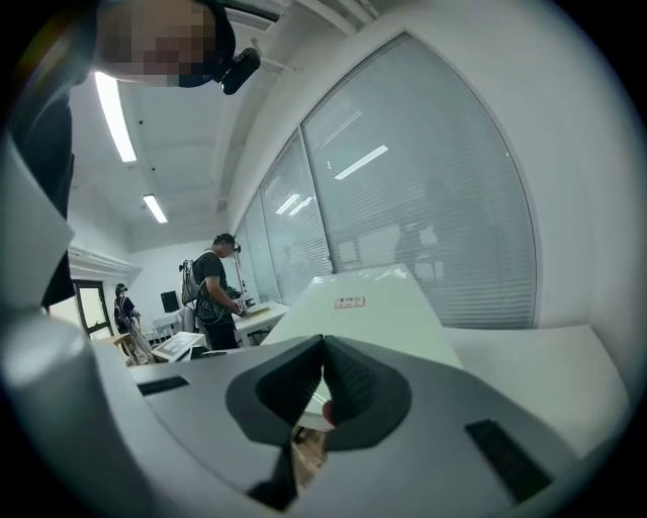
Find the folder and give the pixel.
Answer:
[350,303]

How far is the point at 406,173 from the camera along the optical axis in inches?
23.68

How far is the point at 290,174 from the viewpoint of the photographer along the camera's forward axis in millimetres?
1300

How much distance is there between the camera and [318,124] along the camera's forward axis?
93.5 cm

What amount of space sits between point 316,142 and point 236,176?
2.805 metres

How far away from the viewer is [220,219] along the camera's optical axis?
403.1cm

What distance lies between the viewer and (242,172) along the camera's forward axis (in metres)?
2.432

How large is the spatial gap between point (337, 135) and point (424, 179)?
657 millimetres

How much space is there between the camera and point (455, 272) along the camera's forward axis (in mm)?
524

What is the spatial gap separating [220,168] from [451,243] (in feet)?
11.857

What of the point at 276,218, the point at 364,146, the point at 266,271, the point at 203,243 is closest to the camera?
the point at 364,146

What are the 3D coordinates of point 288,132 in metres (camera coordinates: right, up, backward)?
(-0.348, 1.237, -1.200)

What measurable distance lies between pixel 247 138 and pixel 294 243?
7.855 ft

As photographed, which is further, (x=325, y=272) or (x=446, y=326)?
(x=325, y=272)

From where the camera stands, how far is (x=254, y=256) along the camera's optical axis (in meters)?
2.471

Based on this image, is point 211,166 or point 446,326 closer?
point 446,326

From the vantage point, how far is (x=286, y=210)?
1.436 meters

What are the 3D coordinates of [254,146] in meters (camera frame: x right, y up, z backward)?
(-1.069, 1.727, -1.879)
